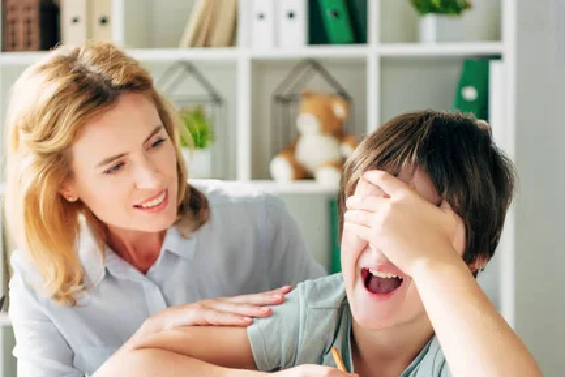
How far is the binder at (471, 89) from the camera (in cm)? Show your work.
Endpoints: (478, 58), (477, 118)
Actual size: about 18.3 cm
Size in the image = sqrt((478 - 477)^2 + (118 - 58)^2) = 60 px
Focal length: about 940 px
Distance = focal length * actual size / size in the image = 940 * 18.3 / 60 = 286.7 cm
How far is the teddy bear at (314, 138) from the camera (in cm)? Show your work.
Endpoints: (319, 92), (319, 183)
Actual size: about 28.5 cm
Size in the image = 183 - 92 = 91 px
Distance = focal length * actual size / size in the image = 940 * 28.5 / 91 = 294.4 cm
